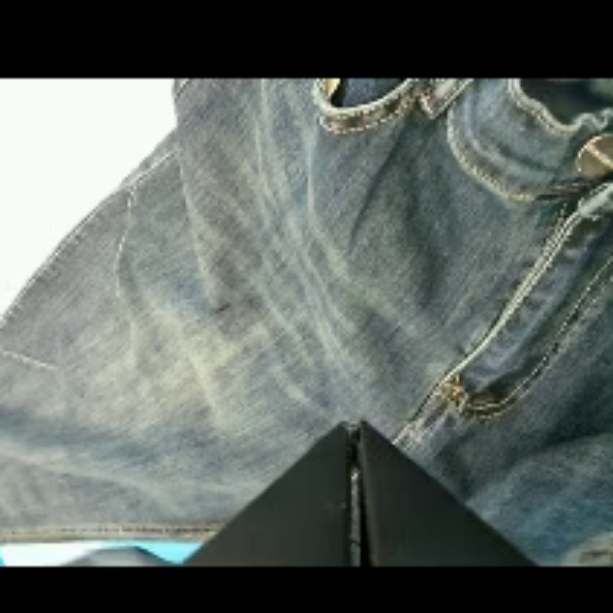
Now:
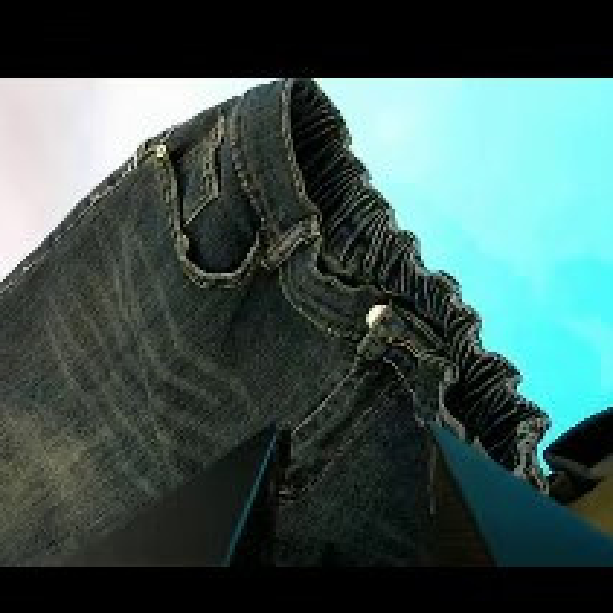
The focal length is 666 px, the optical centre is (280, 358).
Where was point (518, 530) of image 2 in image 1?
on the gripper
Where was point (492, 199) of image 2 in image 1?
out of view
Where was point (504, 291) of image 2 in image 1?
out of view
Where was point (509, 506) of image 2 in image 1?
on the gripper
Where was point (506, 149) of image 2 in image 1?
out of view
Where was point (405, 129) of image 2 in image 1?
out of view
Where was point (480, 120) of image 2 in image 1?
out of view
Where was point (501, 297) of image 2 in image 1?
out of view
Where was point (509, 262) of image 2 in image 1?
out of view
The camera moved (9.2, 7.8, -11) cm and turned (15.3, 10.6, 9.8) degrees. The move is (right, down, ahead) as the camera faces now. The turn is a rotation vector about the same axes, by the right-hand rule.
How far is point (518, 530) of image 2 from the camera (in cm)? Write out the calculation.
Same point in image 1: it moves with the camera, so can't triangulate
Estimated depth ≈ 10.9 cm
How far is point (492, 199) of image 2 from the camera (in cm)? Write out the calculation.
Same point in image 1: out of view, so can't triangulate
Estimated depth ≈ 36.6 cm
